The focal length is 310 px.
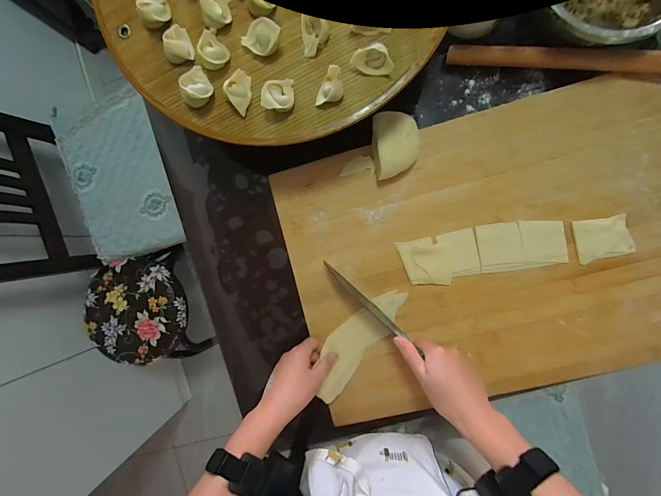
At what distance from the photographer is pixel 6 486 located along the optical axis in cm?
68.5

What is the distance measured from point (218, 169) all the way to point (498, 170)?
43.3cm

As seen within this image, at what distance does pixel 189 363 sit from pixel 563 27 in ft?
5.23

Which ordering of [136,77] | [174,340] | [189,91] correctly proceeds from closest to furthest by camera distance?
[189,91], [136,77], [174,340]

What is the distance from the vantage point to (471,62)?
0.45 m

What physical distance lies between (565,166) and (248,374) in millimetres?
577

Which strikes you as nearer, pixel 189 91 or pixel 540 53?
pixel 189 91

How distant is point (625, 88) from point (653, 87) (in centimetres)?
3.3

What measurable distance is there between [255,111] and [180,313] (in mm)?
657

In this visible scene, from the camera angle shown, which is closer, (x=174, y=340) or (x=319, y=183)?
(x=319, y=183)

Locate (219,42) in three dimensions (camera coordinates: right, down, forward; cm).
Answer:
(-13.3, -24.7, 36.9)

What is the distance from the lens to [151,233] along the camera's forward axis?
34.63 inches

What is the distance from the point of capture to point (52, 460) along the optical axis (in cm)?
75.4

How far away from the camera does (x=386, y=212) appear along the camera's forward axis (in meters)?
0.46

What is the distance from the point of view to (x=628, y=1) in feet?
1.37

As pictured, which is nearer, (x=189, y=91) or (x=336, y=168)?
(x=189, y=91)

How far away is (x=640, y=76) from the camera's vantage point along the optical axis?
1.366 ft

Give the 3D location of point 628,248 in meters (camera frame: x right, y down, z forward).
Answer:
(0.419, 0.000, 0.433)

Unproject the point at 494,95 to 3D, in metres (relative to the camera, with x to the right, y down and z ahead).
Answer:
(0.247, -0.230, 0.465)

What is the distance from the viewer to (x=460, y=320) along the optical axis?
460 millimetres

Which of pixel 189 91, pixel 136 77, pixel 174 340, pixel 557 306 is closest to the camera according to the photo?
pixel 189 91

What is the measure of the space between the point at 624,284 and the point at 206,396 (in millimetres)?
1536

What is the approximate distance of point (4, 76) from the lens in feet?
3.46
